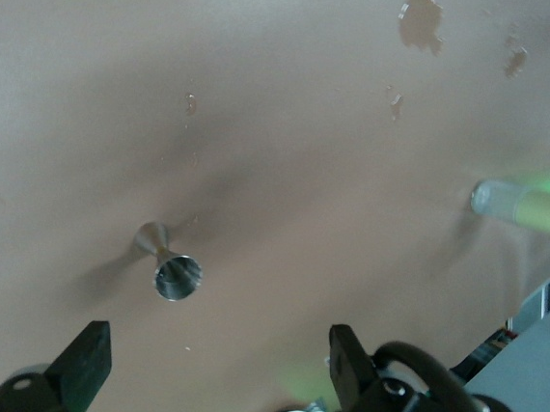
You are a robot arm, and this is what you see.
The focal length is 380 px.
> Need the left-right offset of the jigger seen at <169, 266> wrt the fingertips. [cm] A rough figure will do.
Left by 6 centimetres.
